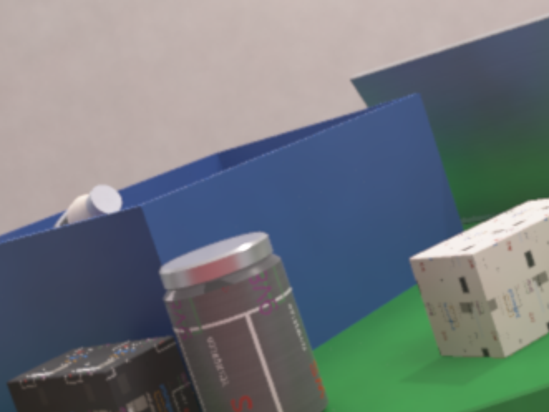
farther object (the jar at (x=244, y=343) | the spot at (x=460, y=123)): The spot at (x=460, y=123)
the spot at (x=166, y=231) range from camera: 0.894 m
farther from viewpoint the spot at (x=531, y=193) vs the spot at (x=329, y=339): The spot at (x=531, y=193)
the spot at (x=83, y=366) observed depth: 0.845 m
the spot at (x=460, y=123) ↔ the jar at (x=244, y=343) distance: 0.565 m
